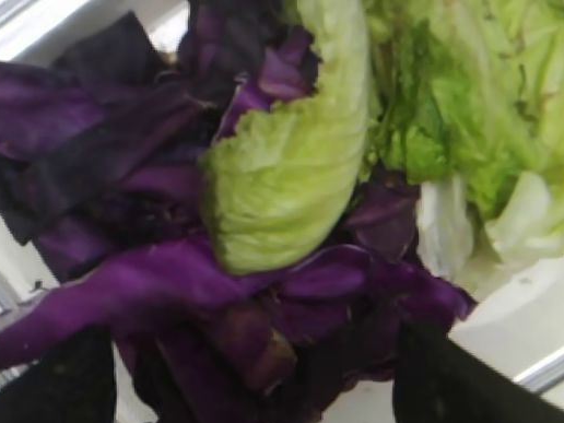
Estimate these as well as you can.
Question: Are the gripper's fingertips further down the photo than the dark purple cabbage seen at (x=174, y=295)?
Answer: Yes.

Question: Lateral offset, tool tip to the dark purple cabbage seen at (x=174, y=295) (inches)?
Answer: 0.7 in left.

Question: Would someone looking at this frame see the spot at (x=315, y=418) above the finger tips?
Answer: No.

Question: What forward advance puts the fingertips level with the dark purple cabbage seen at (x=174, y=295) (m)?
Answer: 0.009 m.

